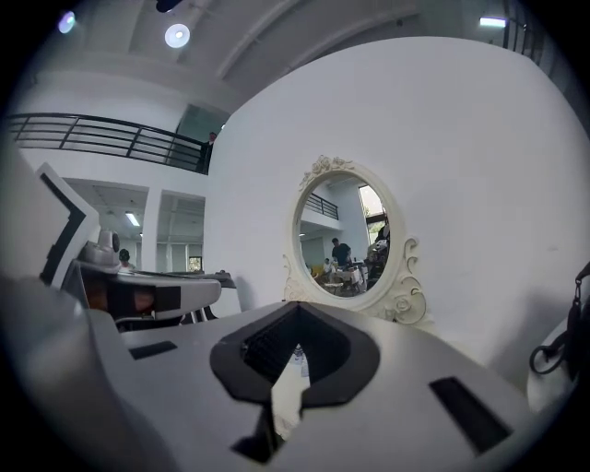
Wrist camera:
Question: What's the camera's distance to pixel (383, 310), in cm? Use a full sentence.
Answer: In camera coordinates, pixel (383, 310) has a depth of 41.9 centimetres.

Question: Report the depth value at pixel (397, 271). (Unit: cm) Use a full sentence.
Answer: Looking through the camera, pixel (397, 271) is about 40.9 centimetres away.

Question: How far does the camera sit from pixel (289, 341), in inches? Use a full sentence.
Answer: Pixel (289, 341) has a depth from the camera of 3.5 inches.

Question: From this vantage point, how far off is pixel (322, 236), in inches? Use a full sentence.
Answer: Measured from the camera, pixel (322, 236) is 25.5 inches away.

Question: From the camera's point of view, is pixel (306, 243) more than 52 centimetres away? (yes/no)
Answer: Yes

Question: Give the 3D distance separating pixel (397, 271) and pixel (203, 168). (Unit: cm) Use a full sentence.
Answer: The distance of pixel (397, 271) from pixel (203, 168) is about 306.9 centimetres.

